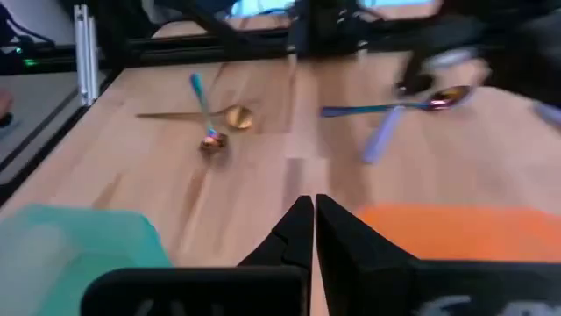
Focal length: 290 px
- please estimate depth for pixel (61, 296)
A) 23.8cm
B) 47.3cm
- A
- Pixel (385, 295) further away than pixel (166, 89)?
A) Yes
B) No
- B
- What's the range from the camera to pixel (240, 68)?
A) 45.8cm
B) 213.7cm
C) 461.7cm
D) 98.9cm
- A
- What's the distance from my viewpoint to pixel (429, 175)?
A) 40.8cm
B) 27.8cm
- B
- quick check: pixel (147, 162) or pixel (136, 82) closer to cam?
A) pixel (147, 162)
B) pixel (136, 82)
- A
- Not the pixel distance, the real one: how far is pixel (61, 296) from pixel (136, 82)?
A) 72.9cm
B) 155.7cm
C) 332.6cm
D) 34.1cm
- D
